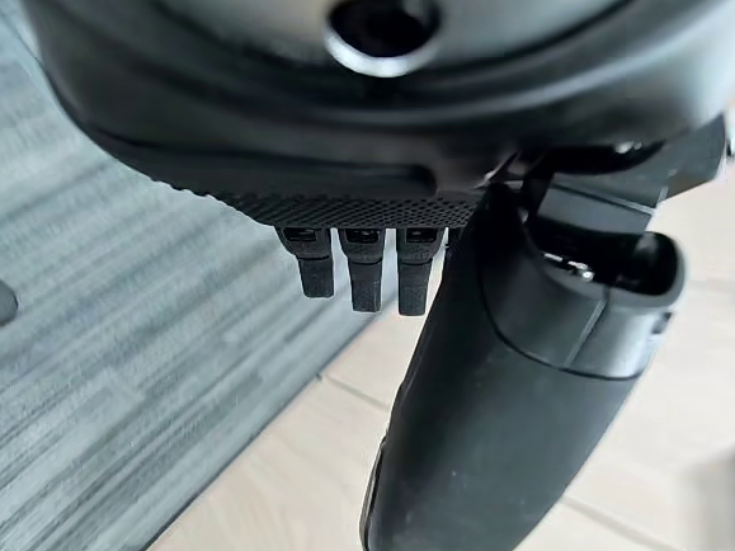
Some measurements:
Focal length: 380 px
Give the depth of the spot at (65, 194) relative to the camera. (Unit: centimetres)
I'd say 55cm.
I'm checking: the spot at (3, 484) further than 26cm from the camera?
yes
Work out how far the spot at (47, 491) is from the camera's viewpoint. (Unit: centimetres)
Roughly 55cm from the viewpoint.
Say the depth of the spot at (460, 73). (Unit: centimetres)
5cm, roughly.
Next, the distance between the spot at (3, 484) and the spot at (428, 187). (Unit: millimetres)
Just about 732mm.
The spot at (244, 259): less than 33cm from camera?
no
